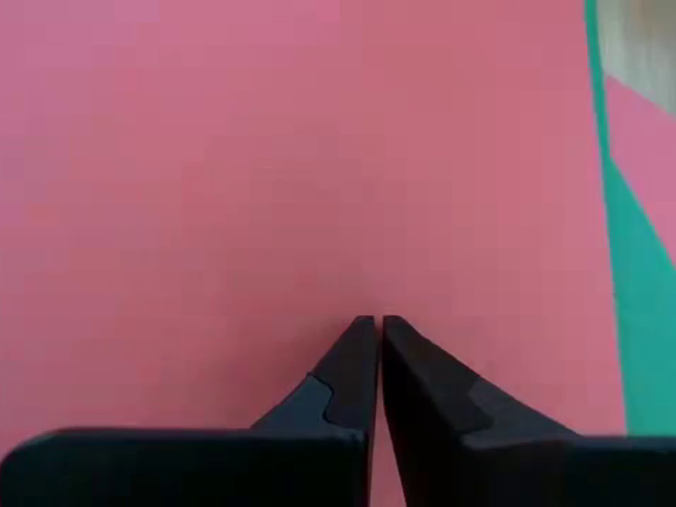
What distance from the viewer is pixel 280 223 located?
0.317 feet

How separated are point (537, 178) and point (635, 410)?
2.41 inches

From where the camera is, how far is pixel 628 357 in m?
0.114

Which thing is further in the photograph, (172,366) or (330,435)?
(172,366)

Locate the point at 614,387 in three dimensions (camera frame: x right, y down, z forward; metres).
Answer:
(0.066, 0.032, 0.111)

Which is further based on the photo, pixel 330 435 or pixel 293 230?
pixel 293 230

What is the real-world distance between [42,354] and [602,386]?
124mm

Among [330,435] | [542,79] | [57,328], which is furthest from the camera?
[542,79]

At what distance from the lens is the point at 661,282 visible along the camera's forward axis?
0.119 metres

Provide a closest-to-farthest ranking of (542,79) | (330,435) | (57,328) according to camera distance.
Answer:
1. (330,435)
2. (57,328)
3. (542,79)

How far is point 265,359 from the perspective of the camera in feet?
0.345

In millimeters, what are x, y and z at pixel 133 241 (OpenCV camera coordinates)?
(-42, -2, 90)

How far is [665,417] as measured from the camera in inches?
4.51

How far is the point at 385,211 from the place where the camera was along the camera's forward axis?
103 mm

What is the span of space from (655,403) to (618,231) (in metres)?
0.043

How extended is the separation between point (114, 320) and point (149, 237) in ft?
0.069

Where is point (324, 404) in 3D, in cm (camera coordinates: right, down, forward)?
(-0.2, 2.1, 6.3)

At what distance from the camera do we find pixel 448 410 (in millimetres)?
61

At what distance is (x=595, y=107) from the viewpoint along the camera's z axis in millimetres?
120

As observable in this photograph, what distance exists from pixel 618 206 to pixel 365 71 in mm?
74

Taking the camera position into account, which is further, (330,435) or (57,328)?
(57,328)

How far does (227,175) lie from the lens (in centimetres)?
9.6
